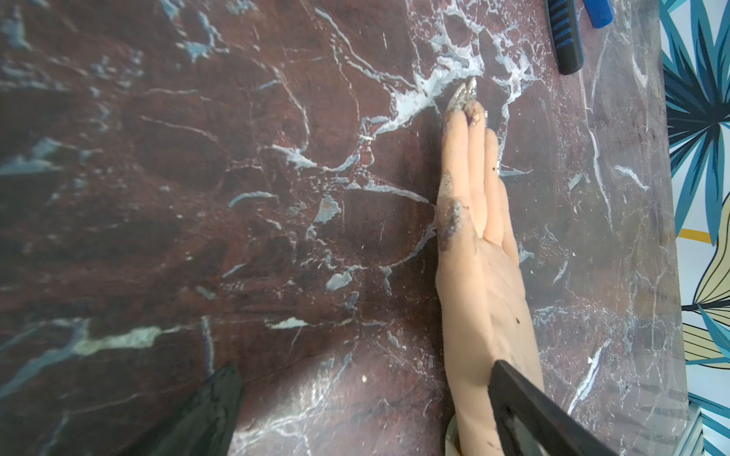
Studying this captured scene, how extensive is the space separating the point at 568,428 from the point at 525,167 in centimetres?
18.8

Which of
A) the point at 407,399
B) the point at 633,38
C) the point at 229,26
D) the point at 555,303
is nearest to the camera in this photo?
the point at 229,26

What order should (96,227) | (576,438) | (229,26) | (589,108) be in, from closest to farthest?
(576,438), (96,227), (229,26), (589,108)

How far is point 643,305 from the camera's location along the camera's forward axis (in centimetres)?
33.6

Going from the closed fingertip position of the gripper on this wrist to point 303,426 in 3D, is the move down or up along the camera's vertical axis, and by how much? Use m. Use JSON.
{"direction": "down", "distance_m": 0.030}

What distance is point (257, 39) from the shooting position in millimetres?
107

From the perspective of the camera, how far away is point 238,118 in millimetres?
102

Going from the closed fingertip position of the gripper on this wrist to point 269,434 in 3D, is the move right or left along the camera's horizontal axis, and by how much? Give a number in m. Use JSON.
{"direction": "left", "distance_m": 0.038}

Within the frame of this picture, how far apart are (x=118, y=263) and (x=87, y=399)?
3.9 cm

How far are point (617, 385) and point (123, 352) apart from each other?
16.88 inches

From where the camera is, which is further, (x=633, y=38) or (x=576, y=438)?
(x=633, y=38)

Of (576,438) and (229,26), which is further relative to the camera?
(229,26)

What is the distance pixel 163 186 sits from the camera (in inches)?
3.53

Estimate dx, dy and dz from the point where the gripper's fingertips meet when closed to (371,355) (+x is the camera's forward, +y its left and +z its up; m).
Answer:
(0.033, -0.004, -0.010)

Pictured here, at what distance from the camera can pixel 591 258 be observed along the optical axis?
261 millimetres

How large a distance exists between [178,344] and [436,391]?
0.133m

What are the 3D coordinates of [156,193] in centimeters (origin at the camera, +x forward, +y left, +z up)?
(8.9, 7.2, 1.1)

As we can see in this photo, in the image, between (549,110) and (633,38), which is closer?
(549,110)

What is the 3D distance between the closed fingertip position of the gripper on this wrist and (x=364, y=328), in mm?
32

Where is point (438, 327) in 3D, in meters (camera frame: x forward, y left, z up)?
(0.152, -0.045, -0.056)

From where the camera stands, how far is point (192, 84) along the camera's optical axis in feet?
0.312

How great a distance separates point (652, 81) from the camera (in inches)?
15.41

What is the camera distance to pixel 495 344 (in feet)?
0.329

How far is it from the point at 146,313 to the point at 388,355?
4.13 inches

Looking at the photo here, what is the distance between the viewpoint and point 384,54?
0.458ft

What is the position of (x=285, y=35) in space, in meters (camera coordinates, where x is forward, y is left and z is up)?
(0.113, 0.034, 0.080)

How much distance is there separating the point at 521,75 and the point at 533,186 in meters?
0.086
